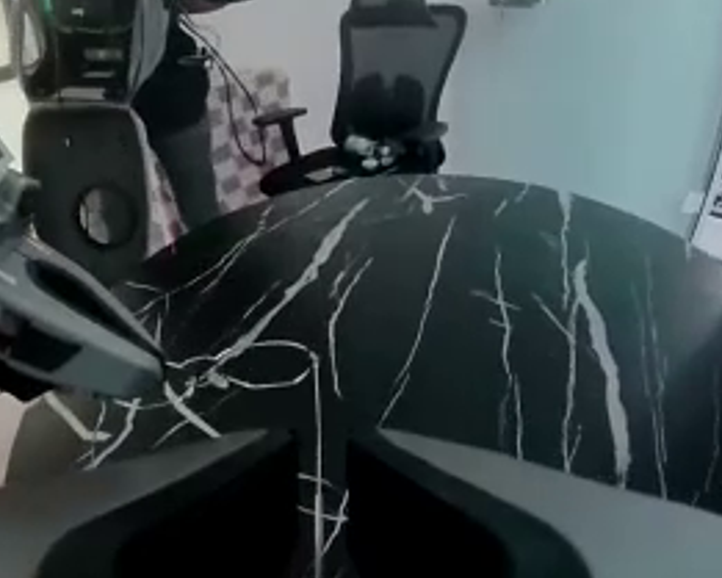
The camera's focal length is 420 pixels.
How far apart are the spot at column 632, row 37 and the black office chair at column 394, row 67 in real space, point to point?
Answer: 0.888 meters
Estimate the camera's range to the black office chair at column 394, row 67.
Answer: 1.440 meters
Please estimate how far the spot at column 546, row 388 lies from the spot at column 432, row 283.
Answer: 0.173 meters
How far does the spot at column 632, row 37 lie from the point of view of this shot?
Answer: 1.175 meters
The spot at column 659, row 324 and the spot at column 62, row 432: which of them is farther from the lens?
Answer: the spot at column 659, row 324
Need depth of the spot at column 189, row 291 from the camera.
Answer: 0.475 meters
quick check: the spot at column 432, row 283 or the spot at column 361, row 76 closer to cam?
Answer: the spot at column 432, row 283
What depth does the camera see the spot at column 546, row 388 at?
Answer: 0.341 meters
